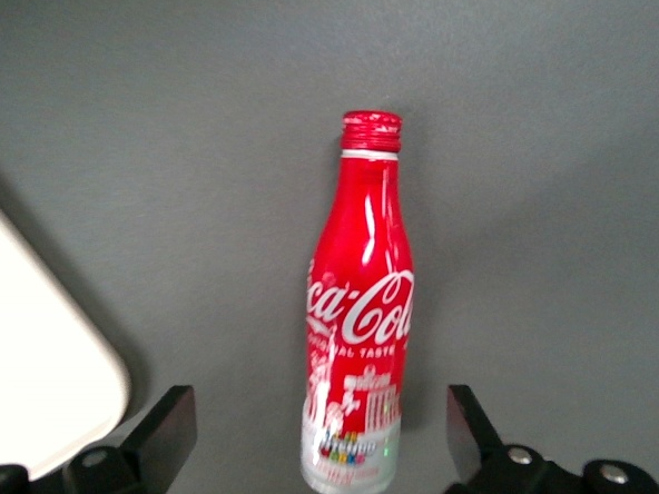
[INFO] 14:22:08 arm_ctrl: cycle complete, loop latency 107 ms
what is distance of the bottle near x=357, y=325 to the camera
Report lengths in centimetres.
18.2 cm.

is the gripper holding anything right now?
No, the jaws are open and nothing is held between them.

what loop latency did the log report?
The log reported a loop latency of 107 ms.

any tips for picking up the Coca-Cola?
Close the jaws gently across its narrow width around the middle, since it's smooth and could slip or roll.

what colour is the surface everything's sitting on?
The surface is grey.

